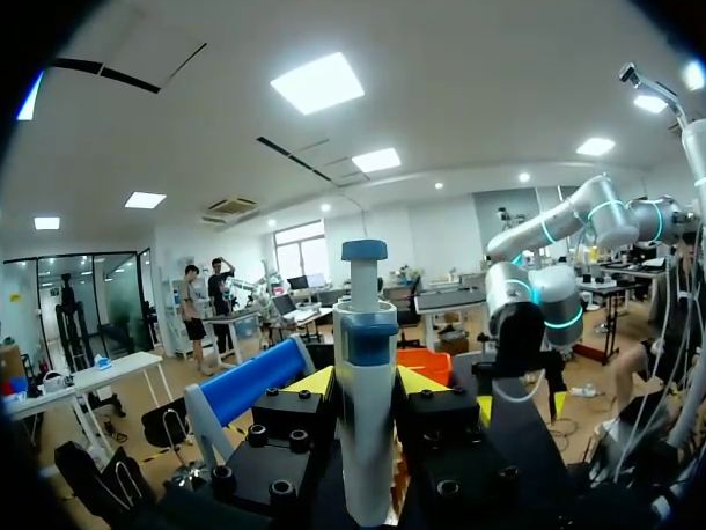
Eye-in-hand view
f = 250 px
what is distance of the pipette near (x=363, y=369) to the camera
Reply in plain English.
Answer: The depth is 0.3 ft.
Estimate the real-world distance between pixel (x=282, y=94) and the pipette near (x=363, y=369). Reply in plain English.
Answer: Looks like 6.9 ft.
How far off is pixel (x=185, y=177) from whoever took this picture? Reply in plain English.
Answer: About 8.2 ft.
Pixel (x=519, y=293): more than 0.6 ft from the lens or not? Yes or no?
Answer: Yes.
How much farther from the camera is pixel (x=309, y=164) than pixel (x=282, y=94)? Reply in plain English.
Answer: The gap is 5.3 ft.
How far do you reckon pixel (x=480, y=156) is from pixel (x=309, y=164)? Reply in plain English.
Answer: Approximately 8.7 ft.
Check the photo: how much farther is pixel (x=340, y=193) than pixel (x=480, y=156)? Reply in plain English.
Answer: Estimated 3.6 ft.
